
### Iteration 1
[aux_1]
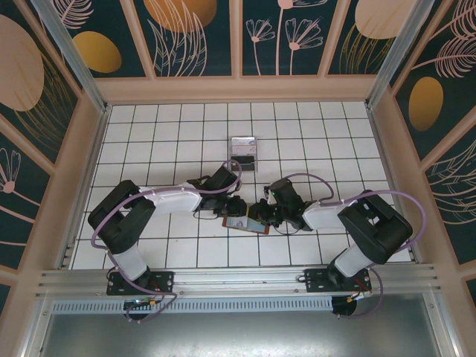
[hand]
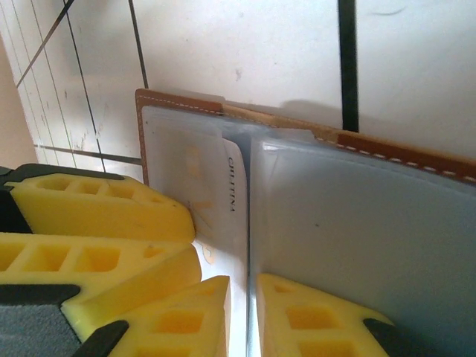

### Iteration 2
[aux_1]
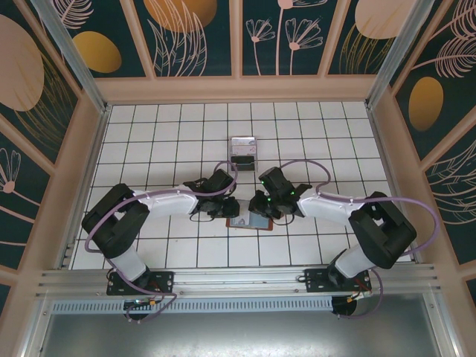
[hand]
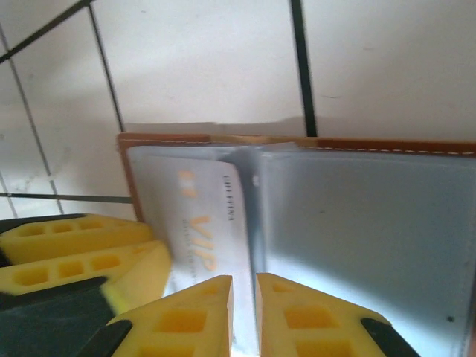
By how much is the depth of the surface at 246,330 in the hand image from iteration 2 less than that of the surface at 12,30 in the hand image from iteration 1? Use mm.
260 millimetres
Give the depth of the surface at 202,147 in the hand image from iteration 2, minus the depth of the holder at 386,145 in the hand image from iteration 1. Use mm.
50 millimetres
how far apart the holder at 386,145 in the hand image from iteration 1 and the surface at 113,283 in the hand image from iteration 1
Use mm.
roughly 69 millimetres
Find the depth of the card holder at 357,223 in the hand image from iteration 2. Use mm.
roughly 85 millimetres
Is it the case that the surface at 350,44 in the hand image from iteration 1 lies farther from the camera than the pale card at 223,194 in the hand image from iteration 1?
no
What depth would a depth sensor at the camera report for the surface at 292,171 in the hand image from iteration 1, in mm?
roughly 74 millimetres
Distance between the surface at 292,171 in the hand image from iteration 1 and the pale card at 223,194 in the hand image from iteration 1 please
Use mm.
roughly 29 millimetres
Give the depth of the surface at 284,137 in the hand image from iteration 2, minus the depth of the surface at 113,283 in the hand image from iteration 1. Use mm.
30 millimetres
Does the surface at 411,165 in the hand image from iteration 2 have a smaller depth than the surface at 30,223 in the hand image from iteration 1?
yes
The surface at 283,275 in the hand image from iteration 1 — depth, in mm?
roughly 84 millimetres
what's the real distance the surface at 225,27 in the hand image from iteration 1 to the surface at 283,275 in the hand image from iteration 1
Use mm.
roughly 75 millimetres
